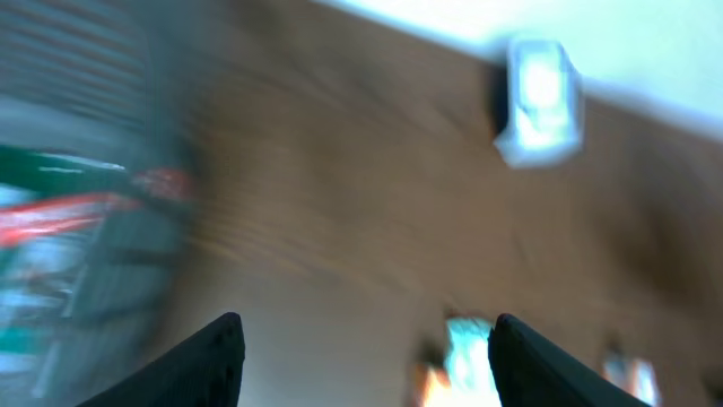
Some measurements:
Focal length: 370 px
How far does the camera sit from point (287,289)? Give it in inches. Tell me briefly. Along the camera's viewing axis, point (287,289) is 16.1 inches out.
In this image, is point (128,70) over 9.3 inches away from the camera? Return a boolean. true
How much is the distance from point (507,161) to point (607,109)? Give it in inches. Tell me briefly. Between point (507,161) and point (607,109), the distance is 8.5 inches.
